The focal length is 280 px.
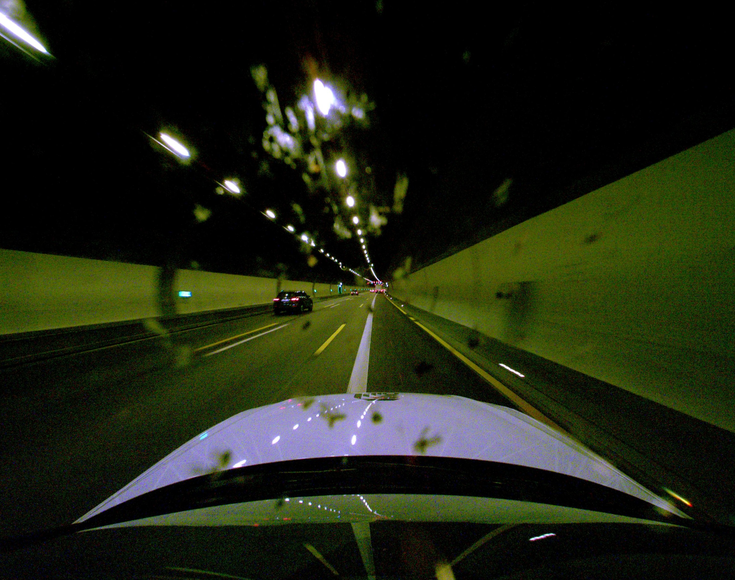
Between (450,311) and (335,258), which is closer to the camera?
(450,311)

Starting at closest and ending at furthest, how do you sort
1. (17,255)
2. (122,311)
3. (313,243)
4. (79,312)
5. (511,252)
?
(511,252) < (17,255) < (79,312) < (122,311) < (313,243)

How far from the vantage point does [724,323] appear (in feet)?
9.49

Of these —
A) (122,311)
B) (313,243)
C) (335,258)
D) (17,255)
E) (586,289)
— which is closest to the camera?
(586,289)

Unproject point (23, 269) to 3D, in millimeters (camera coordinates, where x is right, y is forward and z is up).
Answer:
(-12938, 10206, 706)

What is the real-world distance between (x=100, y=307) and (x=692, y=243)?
19381 millimetres

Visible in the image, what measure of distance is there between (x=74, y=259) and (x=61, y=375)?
9.95 metres

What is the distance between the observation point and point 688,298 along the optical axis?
128 inches

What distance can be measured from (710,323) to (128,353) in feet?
35.3

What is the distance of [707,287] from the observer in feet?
10.0

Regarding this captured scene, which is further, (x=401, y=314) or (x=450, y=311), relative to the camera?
(x=401, y=314)

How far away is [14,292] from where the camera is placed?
9.99 meters

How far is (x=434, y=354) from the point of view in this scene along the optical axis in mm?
6453

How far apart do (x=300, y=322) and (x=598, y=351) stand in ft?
38.1

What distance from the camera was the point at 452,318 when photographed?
12362 millimetres

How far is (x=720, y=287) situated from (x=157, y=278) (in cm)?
2144

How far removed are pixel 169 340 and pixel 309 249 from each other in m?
29.5

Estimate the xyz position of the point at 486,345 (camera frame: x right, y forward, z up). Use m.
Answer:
(2.85, 6.90, -1.41)

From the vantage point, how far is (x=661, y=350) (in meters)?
3.45

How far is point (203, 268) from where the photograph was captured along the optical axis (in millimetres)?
20307

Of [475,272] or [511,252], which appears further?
[475,272]

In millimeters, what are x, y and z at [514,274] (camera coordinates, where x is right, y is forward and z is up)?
(3772, 7320, 356)

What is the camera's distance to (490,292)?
8768 mm
